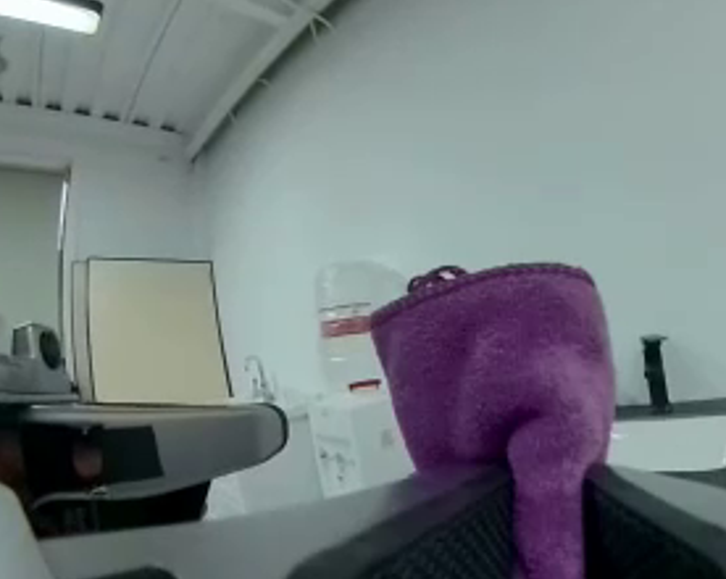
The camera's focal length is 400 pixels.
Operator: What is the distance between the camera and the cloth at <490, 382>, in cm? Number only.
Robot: 9.9
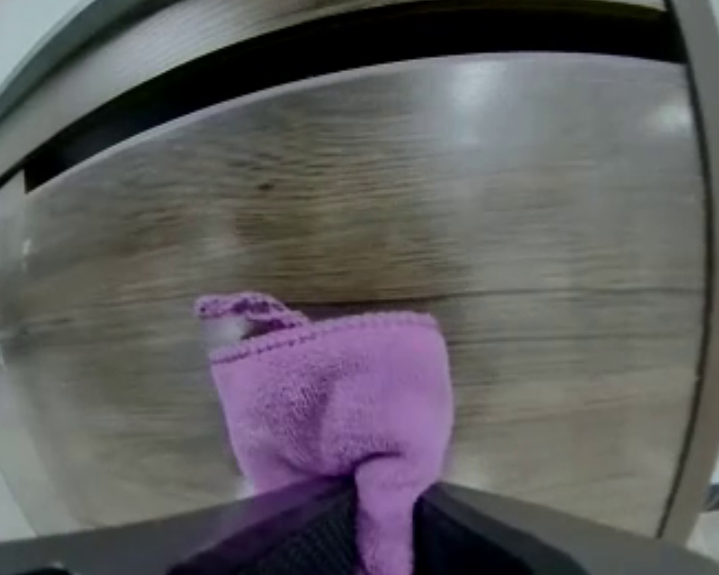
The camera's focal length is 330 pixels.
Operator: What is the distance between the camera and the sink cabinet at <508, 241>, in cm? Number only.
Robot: 9.4
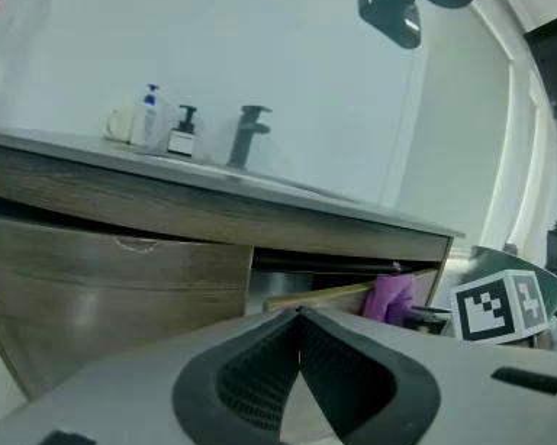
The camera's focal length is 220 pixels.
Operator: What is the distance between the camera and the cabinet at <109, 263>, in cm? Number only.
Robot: 20.6
